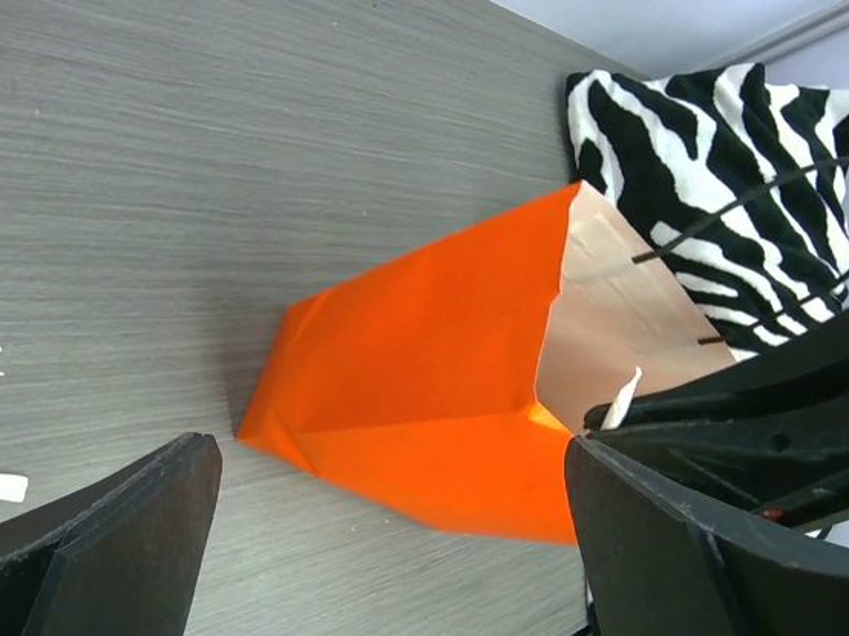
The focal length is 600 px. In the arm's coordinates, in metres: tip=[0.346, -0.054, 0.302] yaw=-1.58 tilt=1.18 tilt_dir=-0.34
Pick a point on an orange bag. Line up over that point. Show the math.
Orange bag: pixel (397, 386)
Going straight down, the gripper lands at: (108, 469)
Gap right in the image ≈ 0.086 m
Gap up in the image ≈ 0.037 m
Image right, in the arm's axes = (cos(yaw), sin(yaw)) = (cos(-1.58), sin(-1.58)) = (-0.009, -1.000)
Image up, in the arm's axes = (-sin(yaw), cos(yaw)) = (1.000, -0.009)
Move = gap right × image right + gap up × image up = 0.086 × (-0.009, -1.000) + 0.037 × (1.000, -0.009) = (0.036, -0.086) m
Goal = tip + move = (0.346, -0.054) + (0.036, -0.086) = (0.382, -0.140) m
Length of the move = √(0.036² + (-0.086)²) = 0.093 m
Already lined up (within 0.02 m)? 0.093 ≥ 0.02, so no
